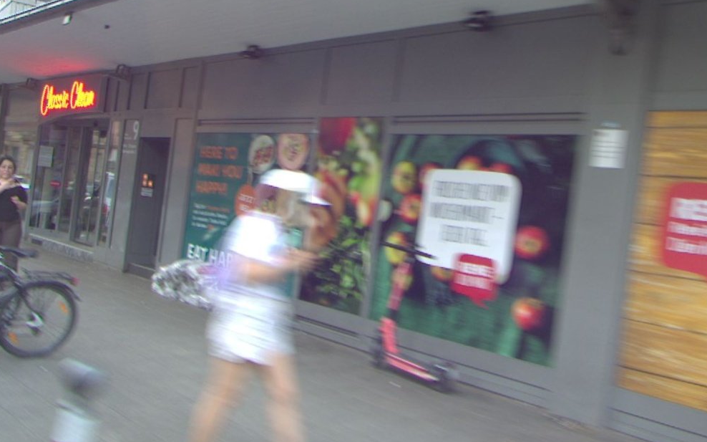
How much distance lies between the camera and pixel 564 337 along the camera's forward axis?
577cm

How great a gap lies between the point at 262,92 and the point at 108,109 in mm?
4885

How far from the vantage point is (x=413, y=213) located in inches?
287

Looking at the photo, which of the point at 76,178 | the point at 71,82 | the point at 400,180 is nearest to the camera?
the point at 400,180

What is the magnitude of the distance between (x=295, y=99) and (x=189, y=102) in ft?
8.86

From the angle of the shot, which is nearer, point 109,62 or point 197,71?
point 197,71

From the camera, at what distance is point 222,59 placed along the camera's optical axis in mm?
10300

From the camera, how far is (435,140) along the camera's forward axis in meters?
7.15

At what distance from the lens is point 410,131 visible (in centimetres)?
739

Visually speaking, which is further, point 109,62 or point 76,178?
point 76,178

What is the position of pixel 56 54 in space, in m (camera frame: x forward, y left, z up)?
(12.65, 5.16, 2.78)

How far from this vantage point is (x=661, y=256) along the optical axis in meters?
5.39

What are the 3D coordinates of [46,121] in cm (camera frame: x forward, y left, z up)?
(1494, 632, 197)

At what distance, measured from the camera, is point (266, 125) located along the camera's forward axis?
939cm

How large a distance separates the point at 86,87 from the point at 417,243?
8.89 meters

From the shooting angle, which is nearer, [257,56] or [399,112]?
[399,112]

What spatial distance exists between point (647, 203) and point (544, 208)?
0.93 m

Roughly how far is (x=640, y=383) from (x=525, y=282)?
127cm

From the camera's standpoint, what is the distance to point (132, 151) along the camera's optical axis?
12219 millimetres

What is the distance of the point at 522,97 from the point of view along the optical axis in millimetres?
6382

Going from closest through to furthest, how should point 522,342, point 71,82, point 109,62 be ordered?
point 522,342 → point 109,62 → point 71,82

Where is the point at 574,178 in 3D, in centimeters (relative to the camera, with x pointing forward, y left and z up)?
(595, -190, 35)

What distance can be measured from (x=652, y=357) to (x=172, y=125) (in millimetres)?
8236
